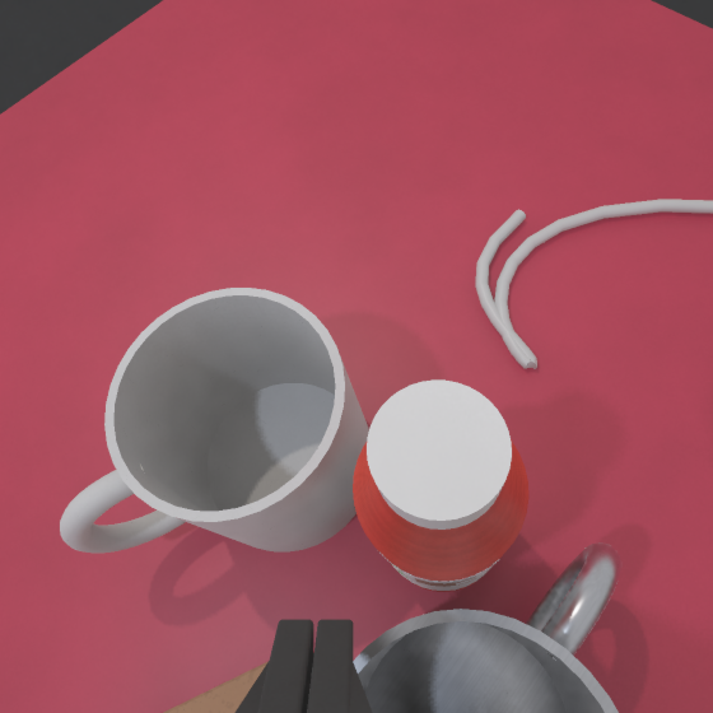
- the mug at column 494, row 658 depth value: 21.5 centimetres
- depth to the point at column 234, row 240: 31.4 centimetres
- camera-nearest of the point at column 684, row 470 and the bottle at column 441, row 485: the bottle at column 441, row 485
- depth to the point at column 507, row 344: 26.5 centimetres
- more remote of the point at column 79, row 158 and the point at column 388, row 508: the point at column 79, row 158
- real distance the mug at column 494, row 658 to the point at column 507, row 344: 12.8 centimetres
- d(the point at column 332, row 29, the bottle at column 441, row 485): 34.4 centimetres
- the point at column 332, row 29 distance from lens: 37.0 centimetres
